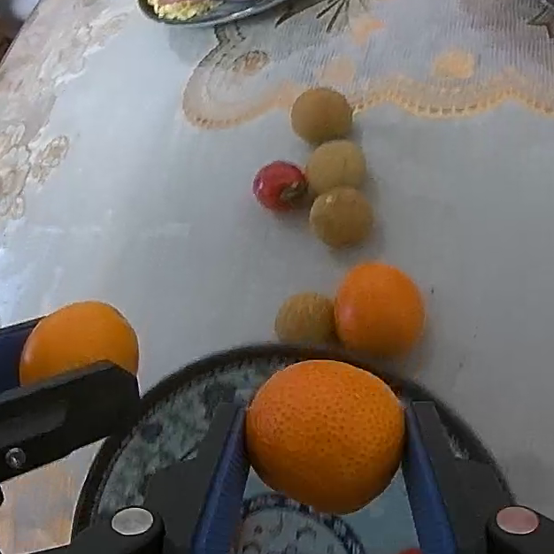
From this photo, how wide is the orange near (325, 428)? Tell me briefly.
It's about 1.3 inches across.
